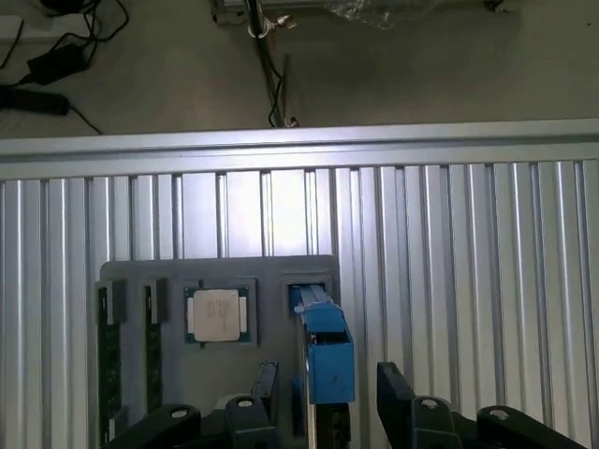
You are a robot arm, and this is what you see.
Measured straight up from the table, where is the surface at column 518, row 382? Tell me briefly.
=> Its height is 0.0 inches.
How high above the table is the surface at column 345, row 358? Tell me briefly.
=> Its height is 6.3 inches.
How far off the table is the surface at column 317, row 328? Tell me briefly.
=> Its height is 6.4 inches.
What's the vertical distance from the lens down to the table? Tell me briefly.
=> It's 12.7 inches up.
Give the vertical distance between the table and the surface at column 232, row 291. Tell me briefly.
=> Its height is 0.9 inches.
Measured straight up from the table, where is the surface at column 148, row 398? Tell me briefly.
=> It's 1.2 inches up.
